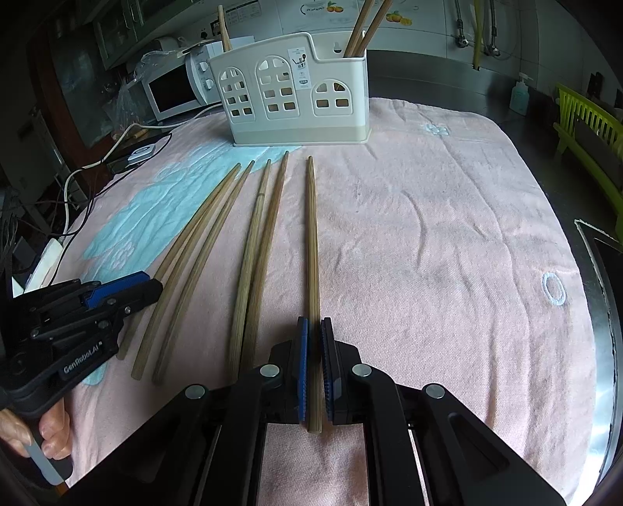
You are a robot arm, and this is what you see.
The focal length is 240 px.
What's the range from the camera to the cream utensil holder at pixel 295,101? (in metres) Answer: 0.229 m
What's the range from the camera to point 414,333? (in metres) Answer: 0.117 m
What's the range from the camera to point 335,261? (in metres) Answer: 0.154 m
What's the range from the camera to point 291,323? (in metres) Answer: 0.133 m
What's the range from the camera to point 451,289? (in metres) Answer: 0.127 m
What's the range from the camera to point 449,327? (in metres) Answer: 0.114 m
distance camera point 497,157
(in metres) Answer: 0.218 m
